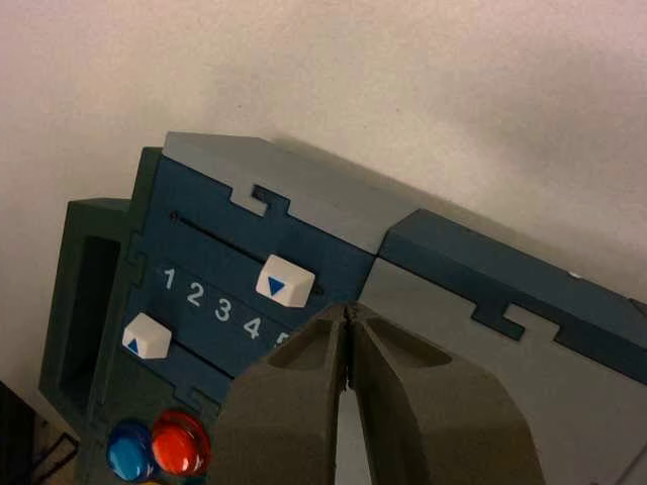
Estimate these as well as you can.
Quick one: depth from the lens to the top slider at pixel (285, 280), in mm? 151 millimetres
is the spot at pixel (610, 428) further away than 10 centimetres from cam yes
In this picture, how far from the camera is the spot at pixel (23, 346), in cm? 37.8 centimetres
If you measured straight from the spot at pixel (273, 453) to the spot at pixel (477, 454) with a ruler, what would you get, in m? 0.033 metres
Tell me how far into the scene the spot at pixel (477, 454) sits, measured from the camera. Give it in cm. 6.9 centimetres
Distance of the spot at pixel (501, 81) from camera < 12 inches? yes
